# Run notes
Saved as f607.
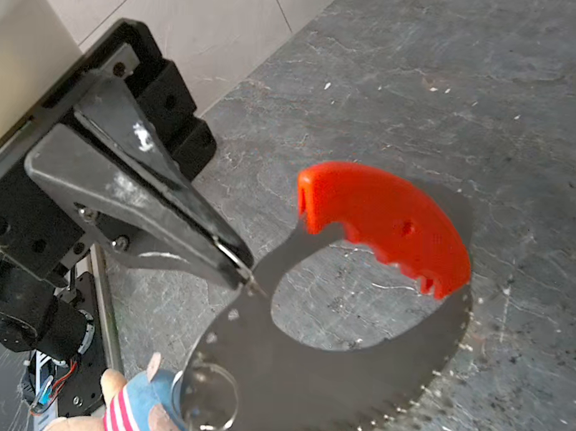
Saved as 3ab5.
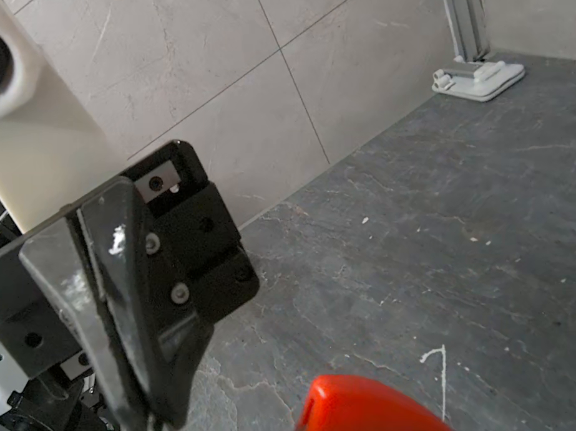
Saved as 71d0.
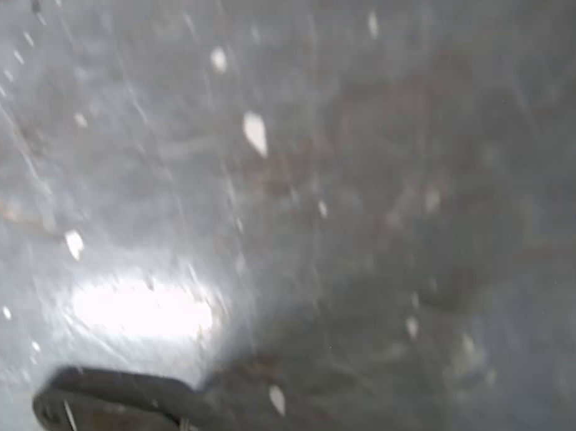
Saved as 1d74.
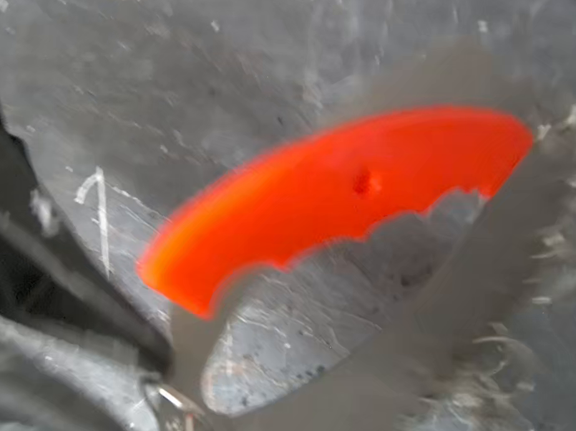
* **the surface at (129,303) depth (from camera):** 10 cm
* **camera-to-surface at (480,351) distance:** 19 cm
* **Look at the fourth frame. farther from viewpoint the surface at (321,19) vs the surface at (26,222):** the surface at (321,19)
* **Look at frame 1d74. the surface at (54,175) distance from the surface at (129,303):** 20 cm
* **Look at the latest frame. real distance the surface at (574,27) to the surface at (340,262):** 14 cm
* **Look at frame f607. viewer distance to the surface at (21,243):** 14 cm
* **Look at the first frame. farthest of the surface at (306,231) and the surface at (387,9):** the surface at (387,9)
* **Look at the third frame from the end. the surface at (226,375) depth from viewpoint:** 49 cm
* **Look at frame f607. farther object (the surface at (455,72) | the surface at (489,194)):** the surface at (455,72)
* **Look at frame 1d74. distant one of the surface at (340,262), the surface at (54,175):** the surface at (54,175)
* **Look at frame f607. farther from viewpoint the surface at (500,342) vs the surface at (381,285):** the surface at (381,285)
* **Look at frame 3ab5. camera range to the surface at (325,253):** 57 cm
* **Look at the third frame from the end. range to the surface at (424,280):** 48 cm
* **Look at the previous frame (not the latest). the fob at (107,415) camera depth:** 10 cm
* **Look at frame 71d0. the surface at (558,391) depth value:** 9 cm
